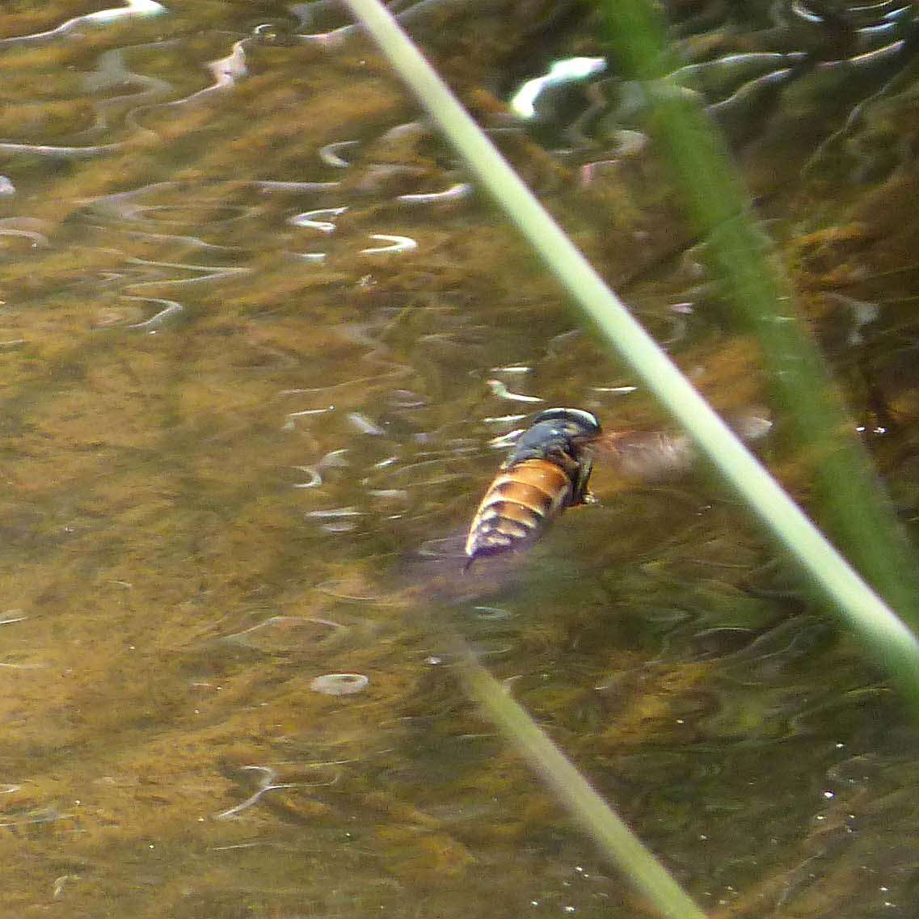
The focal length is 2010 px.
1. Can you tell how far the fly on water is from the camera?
Roughly 20.0 centimeters.
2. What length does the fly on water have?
Roughly 2.0 centimeters.
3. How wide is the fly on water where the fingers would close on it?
Roughly 0.8 centimeters.
